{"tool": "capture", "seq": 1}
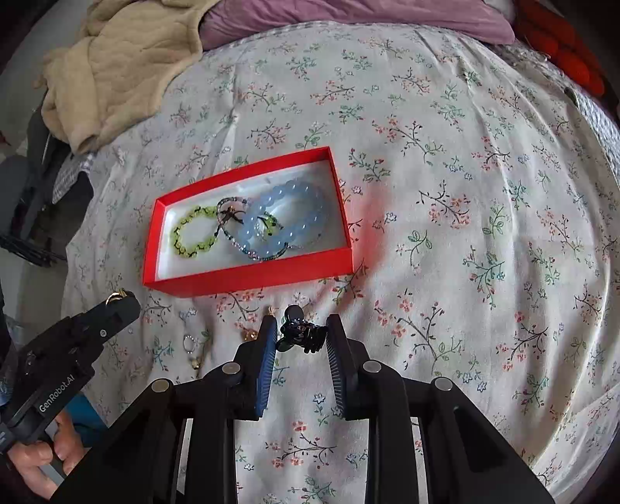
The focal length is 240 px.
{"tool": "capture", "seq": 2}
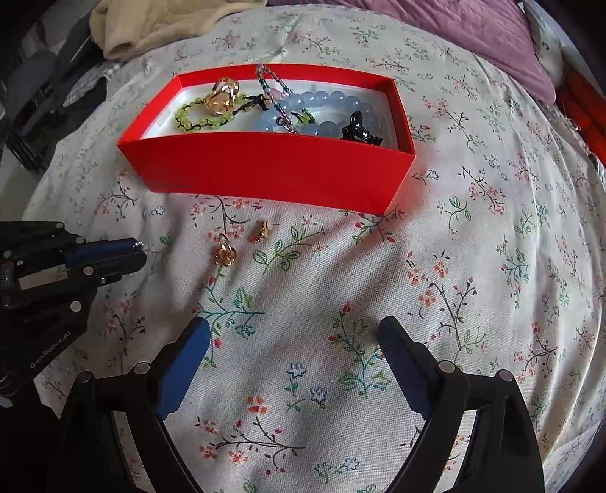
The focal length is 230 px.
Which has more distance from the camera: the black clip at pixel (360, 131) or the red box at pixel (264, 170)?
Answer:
red box
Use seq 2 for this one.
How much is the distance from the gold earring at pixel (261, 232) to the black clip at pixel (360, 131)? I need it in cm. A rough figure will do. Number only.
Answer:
8
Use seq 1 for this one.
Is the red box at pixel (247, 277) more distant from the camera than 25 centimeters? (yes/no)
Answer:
No.
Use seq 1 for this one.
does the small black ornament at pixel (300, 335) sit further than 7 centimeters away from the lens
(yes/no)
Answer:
Yes.
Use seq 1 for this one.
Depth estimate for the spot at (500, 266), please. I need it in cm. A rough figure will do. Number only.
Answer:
16
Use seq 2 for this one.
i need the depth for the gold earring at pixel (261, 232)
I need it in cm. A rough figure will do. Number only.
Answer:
15
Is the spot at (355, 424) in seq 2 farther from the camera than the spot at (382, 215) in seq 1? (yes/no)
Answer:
No.
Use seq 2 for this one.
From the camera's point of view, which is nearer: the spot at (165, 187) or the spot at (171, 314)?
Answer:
spot at (171, 314)
